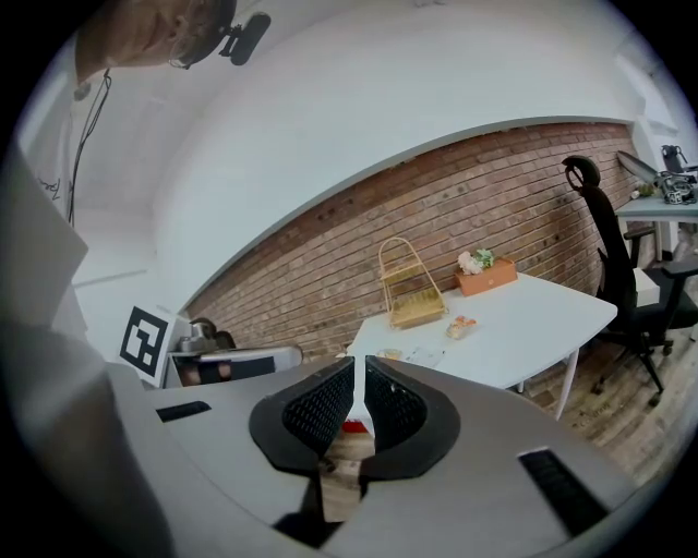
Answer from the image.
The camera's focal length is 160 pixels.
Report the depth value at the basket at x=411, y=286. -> approx. 32.2 inches
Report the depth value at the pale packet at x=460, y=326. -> approx. 15.6 inches
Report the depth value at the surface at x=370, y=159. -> approx. 24.7 inches
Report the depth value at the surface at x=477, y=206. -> approx. 26.1 inches
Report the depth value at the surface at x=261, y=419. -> approx. 1.8 inches
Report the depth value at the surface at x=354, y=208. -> approx. 32.4 inches
